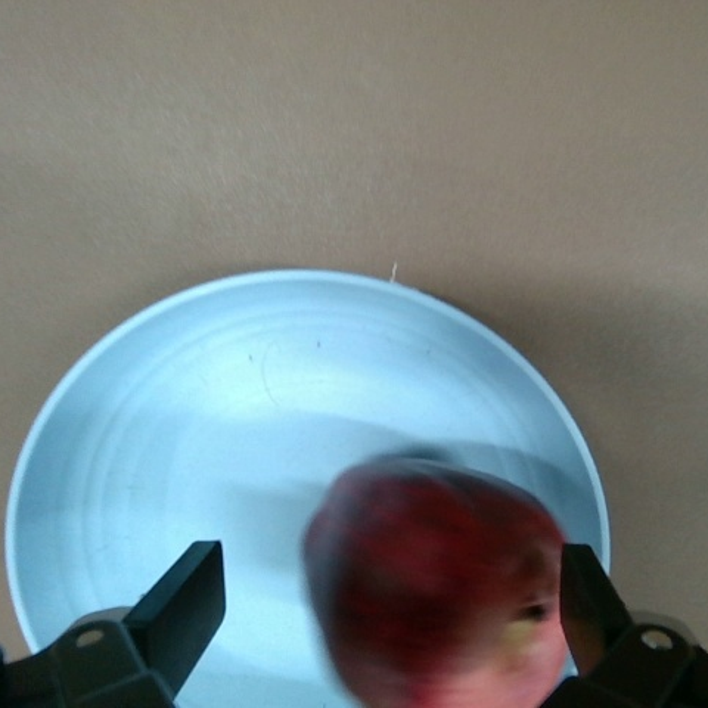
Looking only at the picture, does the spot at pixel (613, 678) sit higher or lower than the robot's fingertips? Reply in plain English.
The spot at pixel (613, 678) is lower in the picture.
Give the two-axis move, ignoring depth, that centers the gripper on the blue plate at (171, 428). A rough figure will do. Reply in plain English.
Correction is 8cm to the left and 4cm up.
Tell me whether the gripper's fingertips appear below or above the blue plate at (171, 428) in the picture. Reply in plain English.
The gripper's fingertips appear below the blue plate at (171, 428) in the picture.
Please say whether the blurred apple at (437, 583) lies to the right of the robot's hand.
yes
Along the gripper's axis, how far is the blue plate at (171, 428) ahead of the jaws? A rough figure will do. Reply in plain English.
Estimated 3cm.
